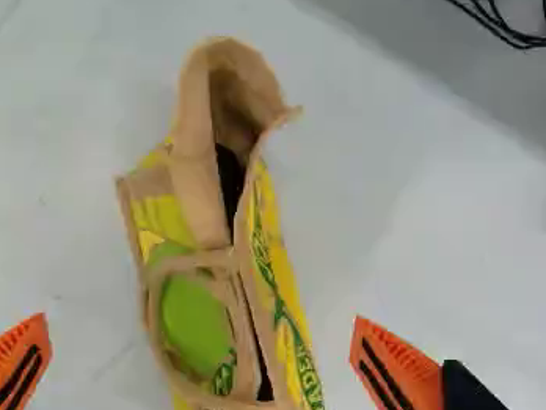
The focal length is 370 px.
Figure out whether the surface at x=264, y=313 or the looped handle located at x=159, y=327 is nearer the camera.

The surface at x=264, y=313.

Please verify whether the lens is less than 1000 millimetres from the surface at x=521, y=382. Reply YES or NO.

YES.

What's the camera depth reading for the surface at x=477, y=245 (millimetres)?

715 millimetres.

